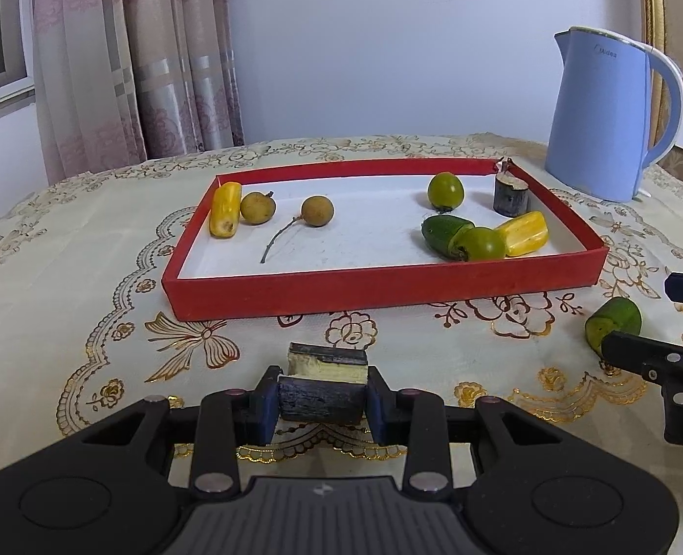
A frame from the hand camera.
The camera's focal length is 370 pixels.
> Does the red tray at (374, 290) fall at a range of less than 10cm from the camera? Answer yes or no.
no
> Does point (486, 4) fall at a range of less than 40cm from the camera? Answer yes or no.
no
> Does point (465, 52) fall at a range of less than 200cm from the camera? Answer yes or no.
yes
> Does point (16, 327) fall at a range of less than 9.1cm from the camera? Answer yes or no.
no
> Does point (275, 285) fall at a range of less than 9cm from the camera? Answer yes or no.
no
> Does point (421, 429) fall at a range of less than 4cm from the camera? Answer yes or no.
no
